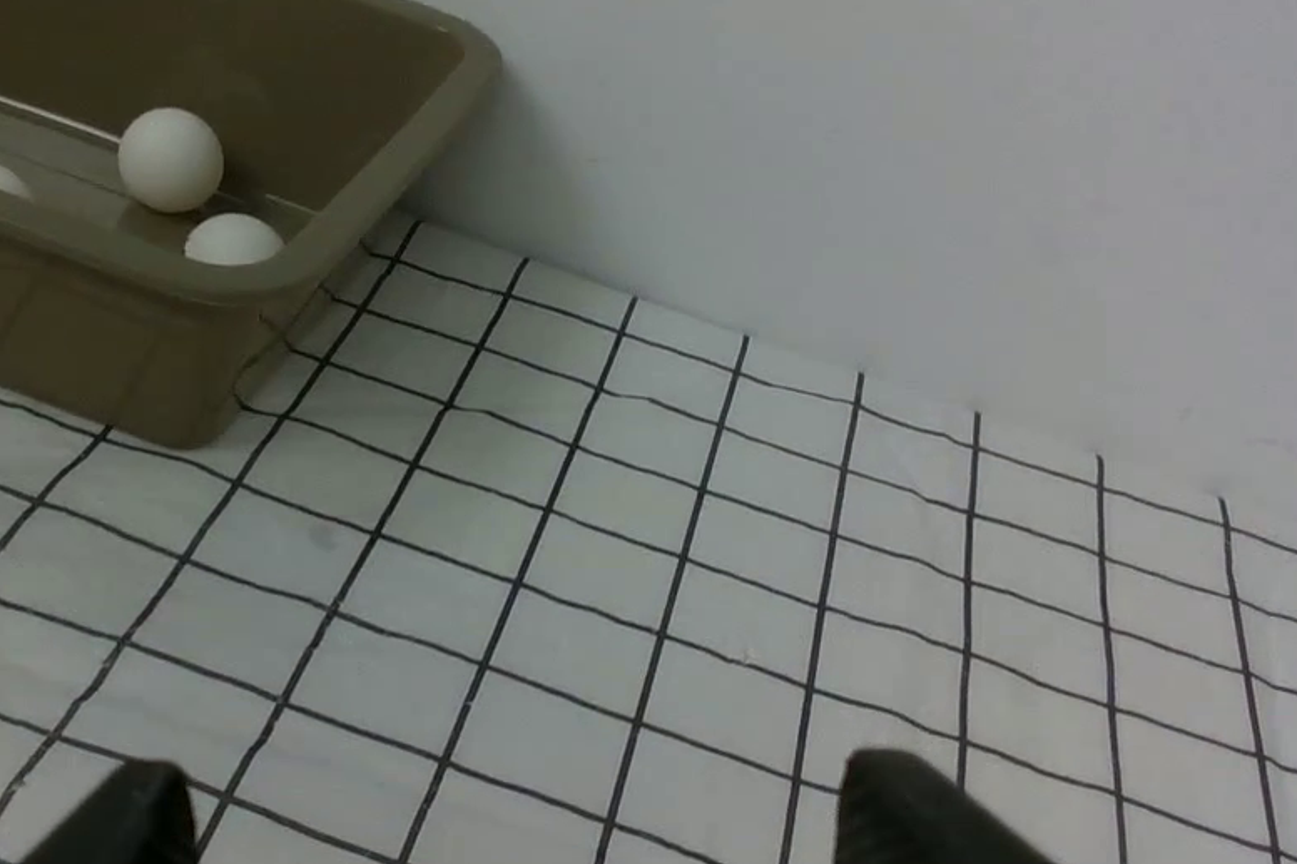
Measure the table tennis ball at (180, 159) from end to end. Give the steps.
Real size ~ 4.0 cm
Edge pixels: (117, 159), (223, 159)
Size in the image = 223 - 117 = 106 px
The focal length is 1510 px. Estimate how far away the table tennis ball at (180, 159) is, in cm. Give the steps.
Depth = focal length * real size / size in the image = 1510 * 4.0 / 106 = 57.0 cm
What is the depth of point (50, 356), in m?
0.47
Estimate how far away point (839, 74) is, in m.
0.55
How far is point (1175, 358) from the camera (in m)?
0.57
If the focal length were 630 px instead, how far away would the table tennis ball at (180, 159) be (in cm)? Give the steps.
Depth = focal length * real size / size in the image = 630 * 4.0 / 106 = 23.8 cm
